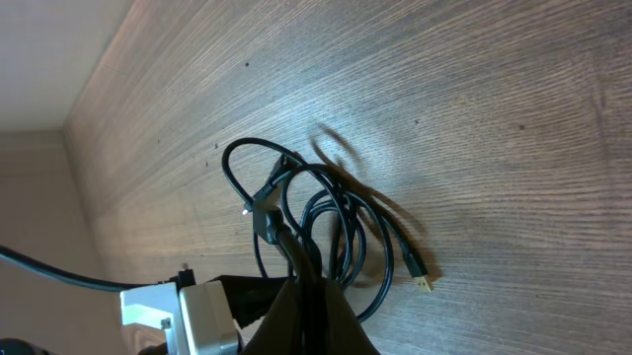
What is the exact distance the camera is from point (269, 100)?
0.32 m

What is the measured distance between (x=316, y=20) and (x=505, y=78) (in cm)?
15.0

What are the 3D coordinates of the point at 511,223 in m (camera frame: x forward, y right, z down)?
(0.197, 0.123, 0.029)

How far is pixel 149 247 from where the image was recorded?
61.8 centimetres

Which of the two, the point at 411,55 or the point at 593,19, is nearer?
the point at 593,19

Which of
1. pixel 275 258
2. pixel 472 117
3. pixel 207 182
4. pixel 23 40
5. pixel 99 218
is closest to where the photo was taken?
pixel 472 117

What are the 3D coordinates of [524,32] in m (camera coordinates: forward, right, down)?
(0.173, 0.116, -0.079)

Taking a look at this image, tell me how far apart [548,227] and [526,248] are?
0.02m

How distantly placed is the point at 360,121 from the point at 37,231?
3.188 ft

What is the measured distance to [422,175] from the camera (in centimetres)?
22.9

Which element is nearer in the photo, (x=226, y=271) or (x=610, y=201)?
(x=610, y=201)

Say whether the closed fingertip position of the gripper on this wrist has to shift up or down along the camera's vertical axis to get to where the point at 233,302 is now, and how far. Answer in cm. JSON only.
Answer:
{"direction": "down", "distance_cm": 6.0}

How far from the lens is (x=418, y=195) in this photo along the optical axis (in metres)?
0.23

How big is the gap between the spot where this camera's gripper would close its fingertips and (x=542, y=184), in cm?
16.1

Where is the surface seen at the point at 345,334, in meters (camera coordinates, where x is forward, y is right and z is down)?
(0.062, 0.006, 0.030)

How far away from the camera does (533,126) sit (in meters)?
0.18

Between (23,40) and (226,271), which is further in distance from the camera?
(23,40)

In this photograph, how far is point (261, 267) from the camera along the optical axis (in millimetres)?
370

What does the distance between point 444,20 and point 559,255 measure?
0.16 metres

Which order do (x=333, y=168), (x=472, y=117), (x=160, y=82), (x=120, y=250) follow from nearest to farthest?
(x=472, y=117) → (x=333, y=168) → (x=160, y=82) → (x=120, y=250)

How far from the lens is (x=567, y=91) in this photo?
167 millimetres

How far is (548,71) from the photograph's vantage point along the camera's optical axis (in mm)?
170

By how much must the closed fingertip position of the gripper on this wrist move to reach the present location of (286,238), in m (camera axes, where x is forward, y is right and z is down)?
(0.021, -0.009, -0.013)

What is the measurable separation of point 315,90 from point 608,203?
208 millimetres

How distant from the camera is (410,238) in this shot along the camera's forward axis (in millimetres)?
245

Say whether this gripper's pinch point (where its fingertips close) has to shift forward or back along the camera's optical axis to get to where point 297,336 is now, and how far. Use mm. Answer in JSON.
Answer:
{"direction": "back", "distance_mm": 31}

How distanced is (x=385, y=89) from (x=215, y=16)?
22.2 cm
